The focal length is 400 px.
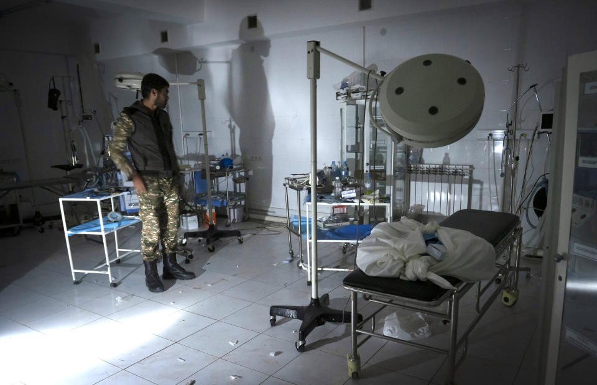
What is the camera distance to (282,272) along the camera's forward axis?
13.0 feet

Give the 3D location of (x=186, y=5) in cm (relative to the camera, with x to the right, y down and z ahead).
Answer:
(-156, -261, 559)

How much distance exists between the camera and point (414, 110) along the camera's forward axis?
1667 millimetres

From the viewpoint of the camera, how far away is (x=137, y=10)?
5.09 m

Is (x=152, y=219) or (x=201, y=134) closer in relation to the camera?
(x=152, y=219)

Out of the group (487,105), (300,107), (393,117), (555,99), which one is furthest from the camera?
(300,107)

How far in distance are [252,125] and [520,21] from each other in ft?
12.1

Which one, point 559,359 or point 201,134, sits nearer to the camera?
point 559,359

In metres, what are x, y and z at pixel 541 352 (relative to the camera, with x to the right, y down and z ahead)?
(1.21, 0.80, 1.99)

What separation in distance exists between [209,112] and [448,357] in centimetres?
543

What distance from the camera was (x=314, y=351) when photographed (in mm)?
2598

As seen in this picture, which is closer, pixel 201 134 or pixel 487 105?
pixel 487 105

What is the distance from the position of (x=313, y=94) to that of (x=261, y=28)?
11.3 feet

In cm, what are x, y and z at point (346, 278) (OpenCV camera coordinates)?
(25, 44, 206)

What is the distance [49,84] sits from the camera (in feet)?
22.6

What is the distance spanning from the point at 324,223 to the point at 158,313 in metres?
1.68

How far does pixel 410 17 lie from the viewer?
4500mm

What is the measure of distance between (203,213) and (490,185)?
12.7 feet

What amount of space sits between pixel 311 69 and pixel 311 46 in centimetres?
13

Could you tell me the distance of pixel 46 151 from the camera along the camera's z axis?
7117mm

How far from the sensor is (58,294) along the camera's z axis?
3641 mm

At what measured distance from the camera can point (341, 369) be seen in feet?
7.85

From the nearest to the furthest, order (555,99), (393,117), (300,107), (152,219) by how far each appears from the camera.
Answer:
1. (393,117)
2. (555,99)
3. (152,219)
4. (300,107)
